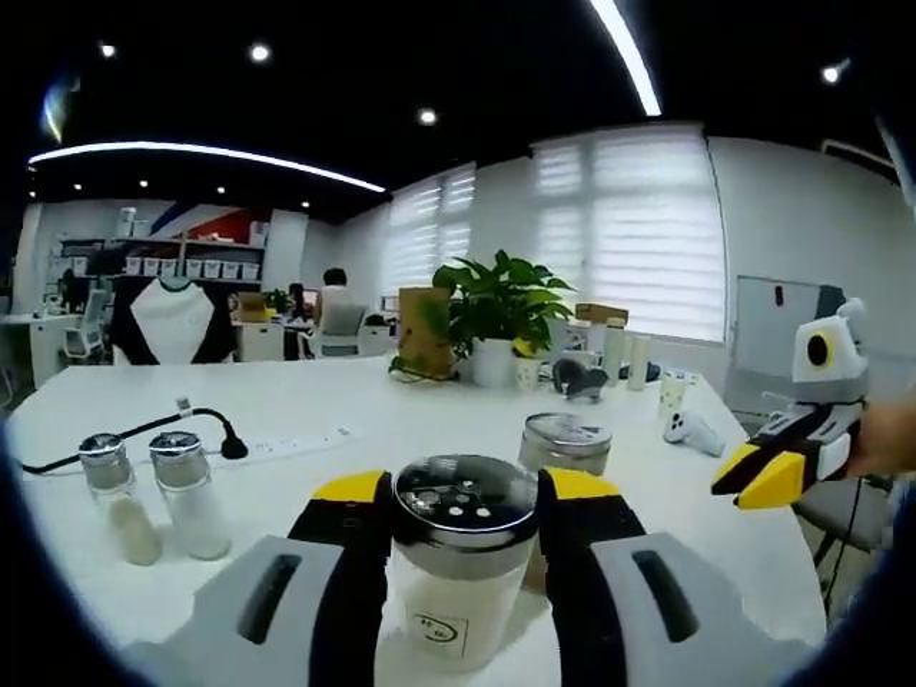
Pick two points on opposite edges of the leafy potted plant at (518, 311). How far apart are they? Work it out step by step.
Real span ~ 30.2 cm
Edges: (448, 332), (560, 300)
Span in the image = sqrt((560 - 448)**2 + (332 - 300)**2) = 116 px
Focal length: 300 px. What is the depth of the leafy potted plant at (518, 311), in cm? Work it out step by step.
Distance from the camera = focal length * real span / span in the image = 300 * 30.2 / 116 = 78.1 cm
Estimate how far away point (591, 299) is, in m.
2.233
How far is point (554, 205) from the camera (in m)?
2.412
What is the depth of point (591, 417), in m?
0.567
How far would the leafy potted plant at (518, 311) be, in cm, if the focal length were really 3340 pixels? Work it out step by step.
Distance from the camera = focal length * real span / span in the image = 3340 * 30.2 / 116 = 869.6 cm
